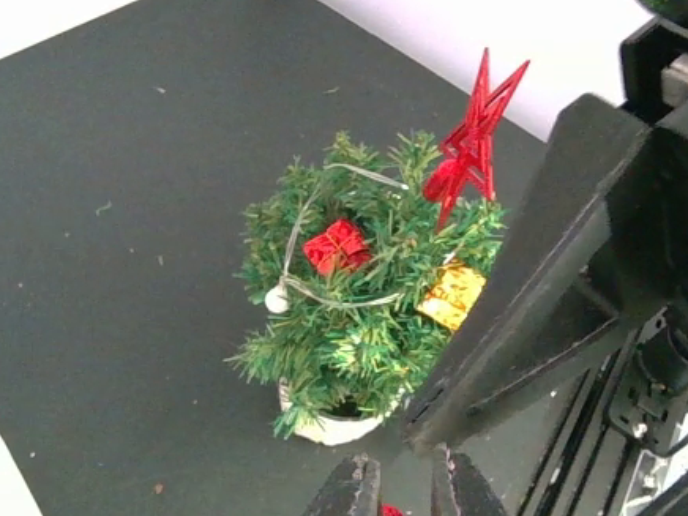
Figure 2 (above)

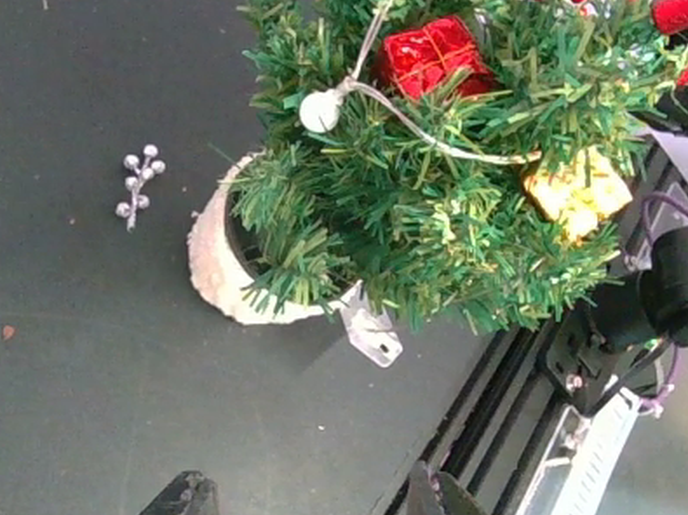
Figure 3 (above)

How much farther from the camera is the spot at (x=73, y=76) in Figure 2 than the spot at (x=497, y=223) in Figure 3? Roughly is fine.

47 cm

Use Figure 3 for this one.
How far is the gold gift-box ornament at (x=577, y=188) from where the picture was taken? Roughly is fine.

around 27 cm

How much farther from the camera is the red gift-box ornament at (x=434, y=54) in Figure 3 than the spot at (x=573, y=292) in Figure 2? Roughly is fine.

12 cm

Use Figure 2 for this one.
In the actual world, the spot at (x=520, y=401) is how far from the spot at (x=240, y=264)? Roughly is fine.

around 51 cm

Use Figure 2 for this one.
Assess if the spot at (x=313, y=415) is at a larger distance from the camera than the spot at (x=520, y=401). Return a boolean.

true

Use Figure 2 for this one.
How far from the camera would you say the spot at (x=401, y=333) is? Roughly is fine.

around 36 cm

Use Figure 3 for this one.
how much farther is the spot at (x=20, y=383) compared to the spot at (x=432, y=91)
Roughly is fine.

around 11 cm

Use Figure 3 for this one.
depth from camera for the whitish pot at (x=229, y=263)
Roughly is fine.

around 38 cm

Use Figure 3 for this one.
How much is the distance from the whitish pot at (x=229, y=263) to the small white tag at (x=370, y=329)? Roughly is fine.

around 10 cm

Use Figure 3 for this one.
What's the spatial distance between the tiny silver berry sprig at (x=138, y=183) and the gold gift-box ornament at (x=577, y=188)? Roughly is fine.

around 26 cm

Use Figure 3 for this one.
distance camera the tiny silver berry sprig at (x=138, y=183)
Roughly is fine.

around 41 cm

